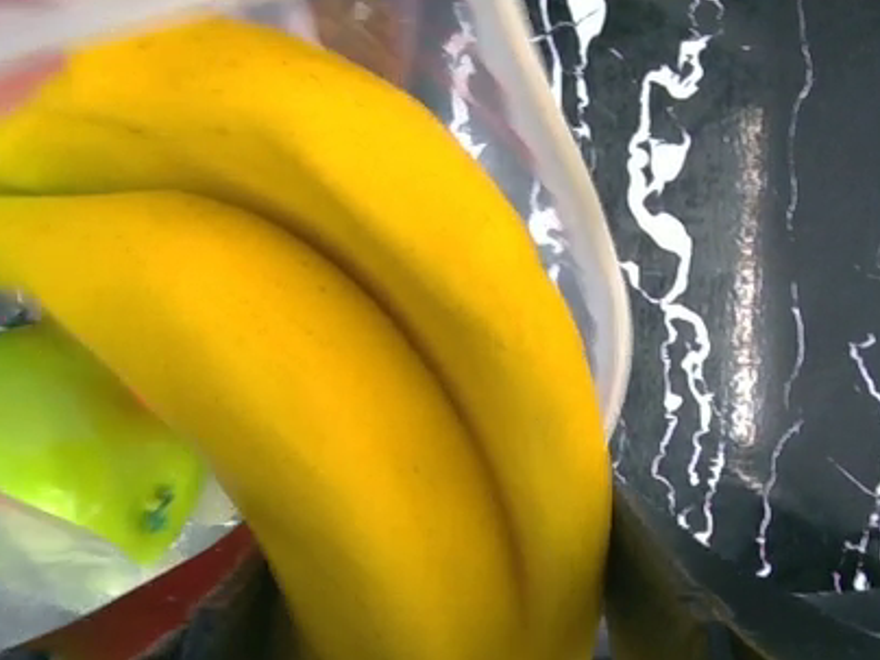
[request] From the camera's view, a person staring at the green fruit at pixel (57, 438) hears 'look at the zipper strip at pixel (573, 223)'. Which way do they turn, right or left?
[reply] Right.
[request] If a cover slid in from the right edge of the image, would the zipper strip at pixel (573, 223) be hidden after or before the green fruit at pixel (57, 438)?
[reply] Before.
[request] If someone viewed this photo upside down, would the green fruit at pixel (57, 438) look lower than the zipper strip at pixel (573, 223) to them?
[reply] No.
